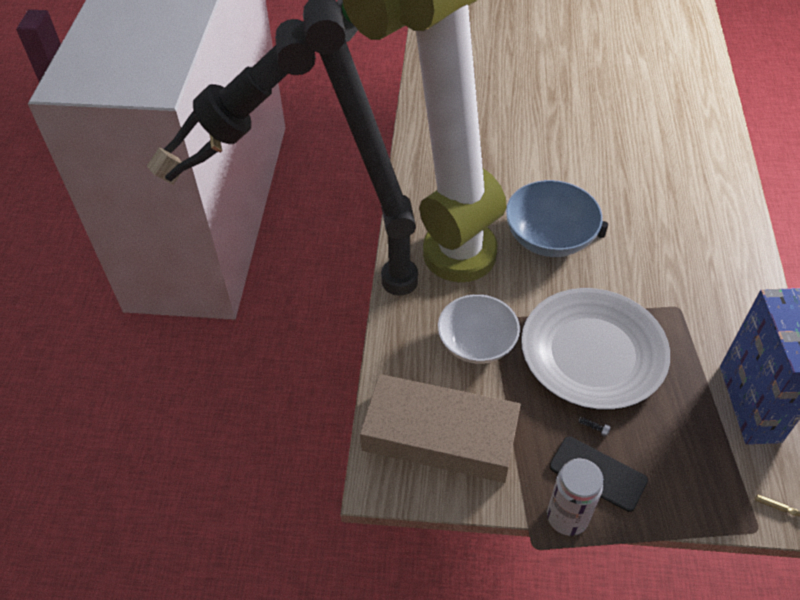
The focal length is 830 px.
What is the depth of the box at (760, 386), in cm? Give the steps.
Physical span ≈ 25.3 cm
Endpoints: (760, 289), (760, 443)
Span in pixels = 443 - 289 = 154 px
Distance from the camera = focal length * physical span / span in pixels = 830 * 25.3 / 154 = 136.4 cm
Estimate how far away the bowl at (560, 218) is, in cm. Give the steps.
Physical span ≈ 17.7 cm
Endpoints: (507, 218), (601, 218)
Span in pixels = 601 - 507 = 94 px
Distance from the camera = focal length * physical span / span in pixels = 830 * 17.7 / 94 = 156.3 cm
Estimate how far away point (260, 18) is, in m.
2.34
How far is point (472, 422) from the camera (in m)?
1.30
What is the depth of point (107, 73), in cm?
177.8
